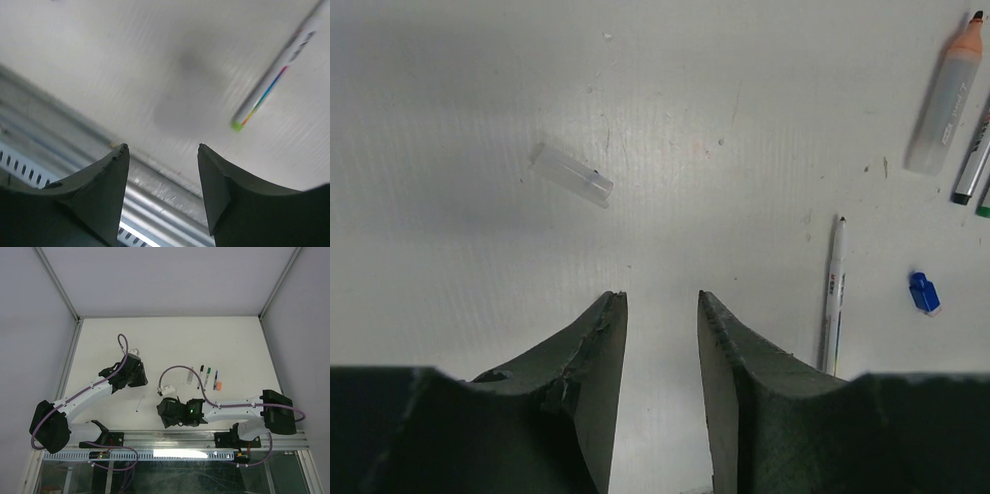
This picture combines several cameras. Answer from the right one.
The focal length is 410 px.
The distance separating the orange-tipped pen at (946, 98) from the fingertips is 24.8 centimeters.
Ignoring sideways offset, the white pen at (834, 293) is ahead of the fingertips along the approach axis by 8.1 centimeters.
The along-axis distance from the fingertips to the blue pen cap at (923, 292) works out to 9.3 centimeters.
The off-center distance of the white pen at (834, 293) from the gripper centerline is 12.3 centimeters right.
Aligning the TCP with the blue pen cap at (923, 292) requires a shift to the right.
